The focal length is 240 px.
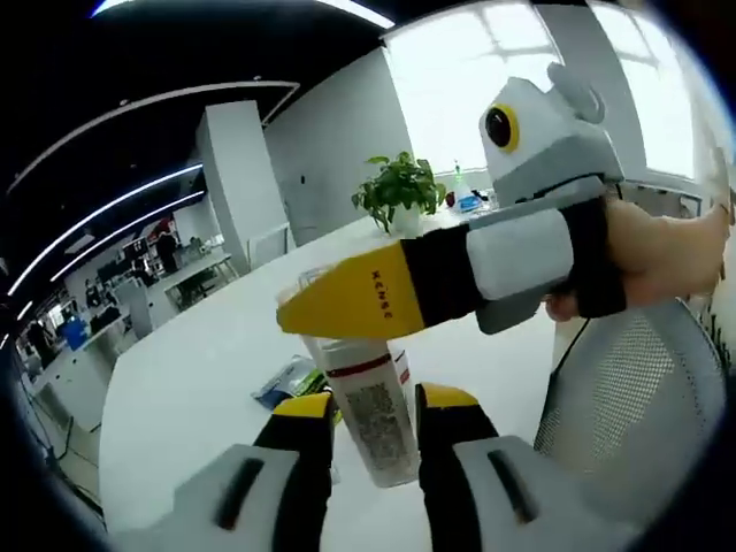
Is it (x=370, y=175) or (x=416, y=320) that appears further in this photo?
(x=370, y=175)

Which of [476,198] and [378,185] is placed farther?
[476,198]

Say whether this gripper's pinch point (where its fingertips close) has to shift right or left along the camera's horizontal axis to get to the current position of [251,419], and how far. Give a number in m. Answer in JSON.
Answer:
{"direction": "left", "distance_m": 0.176}

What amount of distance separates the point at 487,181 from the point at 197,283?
3614 millimetres

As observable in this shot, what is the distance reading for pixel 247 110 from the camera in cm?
225.9

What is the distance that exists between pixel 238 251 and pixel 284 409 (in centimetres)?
302.3

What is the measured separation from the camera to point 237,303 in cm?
73.4

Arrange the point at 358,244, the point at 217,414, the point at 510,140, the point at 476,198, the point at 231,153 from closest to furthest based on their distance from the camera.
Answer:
1. the point at 510,140
2. the point at 217,414
3. the point at 358,244
4. the point at 476,198
5. the point at 231,153

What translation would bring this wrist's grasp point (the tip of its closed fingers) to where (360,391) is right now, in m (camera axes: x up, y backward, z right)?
(0.004, 0.035, -0.003)

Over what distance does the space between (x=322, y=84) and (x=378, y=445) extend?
347.8cm

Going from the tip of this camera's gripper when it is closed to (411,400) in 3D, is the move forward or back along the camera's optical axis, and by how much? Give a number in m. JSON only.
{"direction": "forward", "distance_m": 0.139}

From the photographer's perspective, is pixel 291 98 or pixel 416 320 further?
pixel 291 98

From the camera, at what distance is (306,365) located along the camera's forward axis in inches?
14.64

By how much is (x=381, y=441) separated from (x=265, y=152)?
10.747 ft

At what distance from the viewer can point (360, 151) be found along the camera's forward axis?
257.5 cm

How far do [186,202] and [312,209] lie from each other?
145.42 inches

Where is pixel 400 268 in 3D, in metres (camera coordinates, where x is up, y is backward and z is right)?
(0.002, -0.065, 0.007)

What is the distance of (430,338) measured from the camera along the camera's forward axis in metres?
0.366

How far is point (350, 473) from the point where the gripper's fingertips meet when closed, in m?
0.169

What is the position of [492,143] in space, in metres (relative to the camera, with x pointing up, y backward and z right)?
(0.076, -0.112, 0.069)

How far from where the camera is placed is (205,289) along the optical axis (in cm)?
269.3

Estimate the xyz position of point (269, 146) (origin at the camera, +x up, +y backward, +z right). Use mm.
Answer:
(2126, -3351, -1714)

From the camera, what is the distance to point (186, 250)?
281.5 cm

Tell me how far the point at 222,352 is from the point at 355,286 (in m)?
0.552

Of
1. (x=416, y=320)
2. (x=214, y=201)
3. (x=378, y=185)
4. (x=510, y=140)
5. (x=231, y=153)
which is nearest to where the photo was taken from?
(x=416, y=320)

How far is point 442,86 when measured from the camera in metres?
1.780

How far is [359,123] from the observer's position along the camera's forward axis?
94.98 inches
